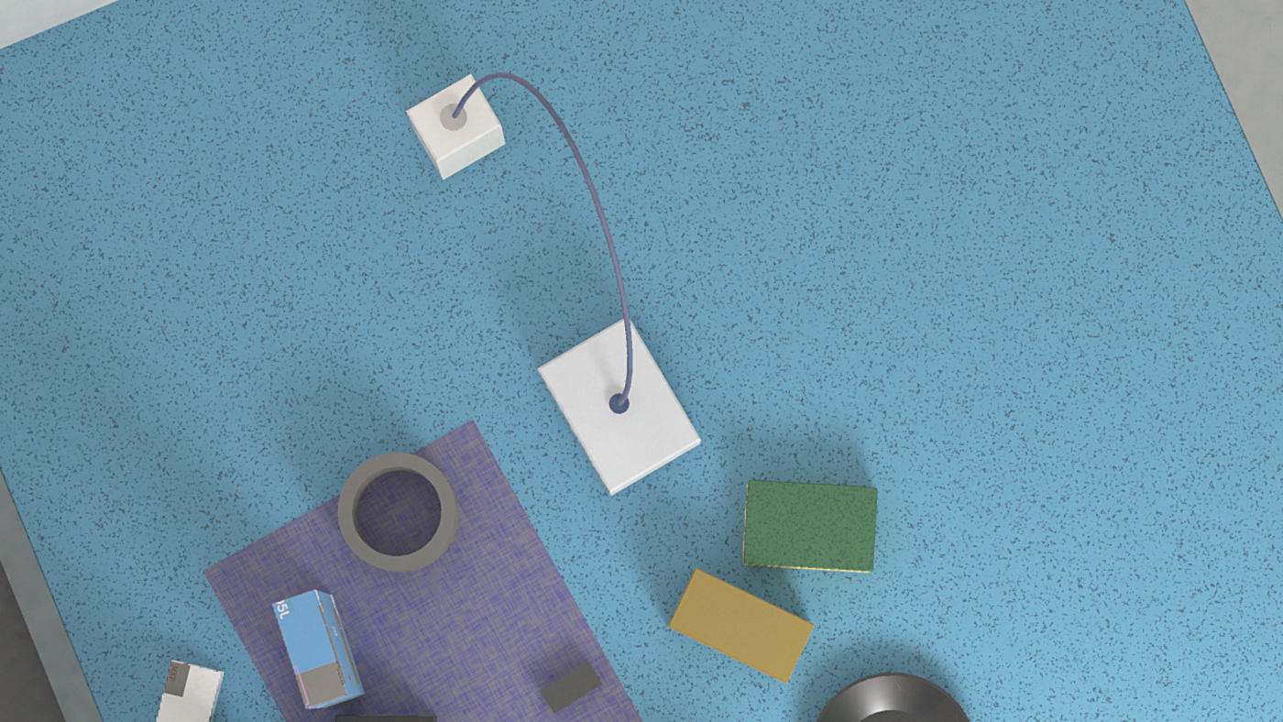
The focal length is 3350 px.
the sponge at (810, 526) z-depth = 2.85m
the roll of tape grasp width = 0.10m
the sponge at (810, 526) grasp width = 0.07m
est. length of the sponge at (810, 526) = 0.11m
